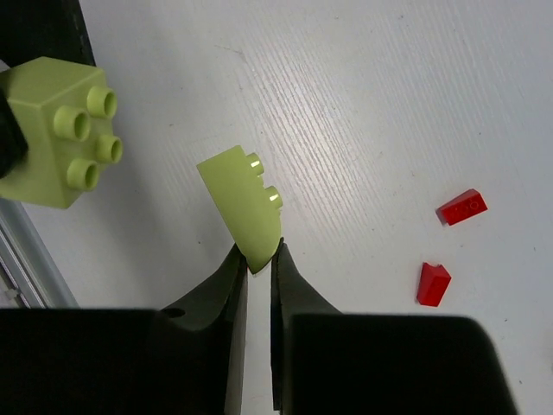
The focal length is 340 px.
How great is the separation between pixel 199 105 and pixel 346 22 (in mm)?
136

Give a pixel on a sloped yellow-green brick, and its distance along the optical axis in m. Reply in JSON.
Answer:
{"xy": [242, 203], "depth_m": 0.126}

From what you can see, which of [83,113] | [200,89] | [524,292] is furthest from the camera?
[524,292]

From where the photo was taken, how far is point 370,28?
0.897 feet

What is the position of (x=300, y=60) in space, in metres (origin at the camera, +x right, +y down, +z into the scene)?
(0.019, -0.123, 0.272)

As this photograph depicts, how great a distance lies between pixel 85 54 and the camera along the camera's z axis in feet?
0.338

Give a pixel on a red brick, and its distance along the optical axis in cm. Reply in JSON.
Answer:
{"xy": [461, 207], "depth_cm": 28.0}

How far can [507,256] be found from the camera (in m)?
0.299

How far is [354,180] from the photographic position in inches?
11.15

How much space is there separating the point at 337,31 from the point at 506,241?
23.3 centimetres

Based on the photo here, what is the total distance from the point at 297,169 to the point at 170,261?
0.423 ft

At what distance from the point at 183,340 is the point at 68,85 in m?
0.079

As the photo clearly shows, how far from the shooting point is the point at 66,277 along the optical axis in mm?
273

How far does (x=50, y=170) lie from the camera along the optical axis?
0.088 meters

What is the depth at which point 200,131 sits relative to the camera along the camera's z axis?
10.67 inches

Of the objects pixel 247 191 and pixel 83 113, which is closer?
pixel 83 113

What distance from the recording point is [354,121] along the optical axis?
0.915ft

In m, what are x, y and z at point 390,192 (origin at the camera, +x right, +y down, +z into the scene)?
(0.097, -0.017, 0.286)
